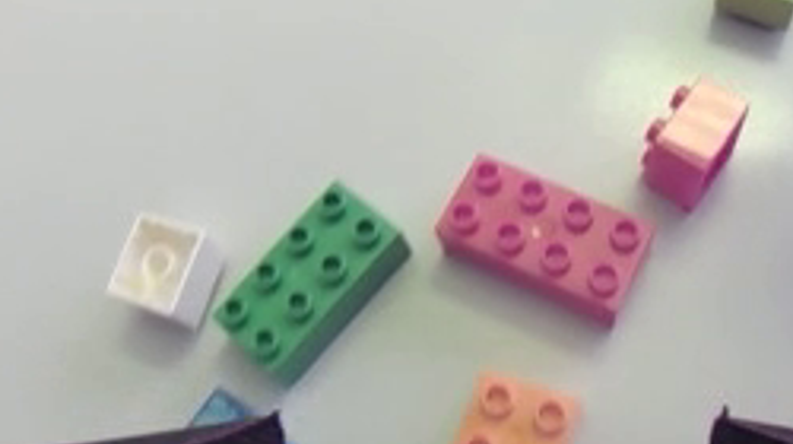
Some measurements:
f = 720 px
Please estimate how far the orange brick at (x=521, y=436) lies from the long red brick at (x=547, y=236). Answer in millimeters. roughly 62 mm
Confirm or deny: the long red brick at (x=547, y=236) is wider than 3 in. no
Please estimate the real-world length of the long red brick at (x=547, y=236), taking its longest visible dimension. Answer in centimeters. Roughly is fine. roughly 6 cm
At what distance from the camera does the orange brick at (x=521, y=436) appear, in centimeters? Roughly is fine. roughly 20 cm
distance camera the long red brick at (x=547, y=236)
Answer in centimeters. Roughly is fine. roughly 22 cm
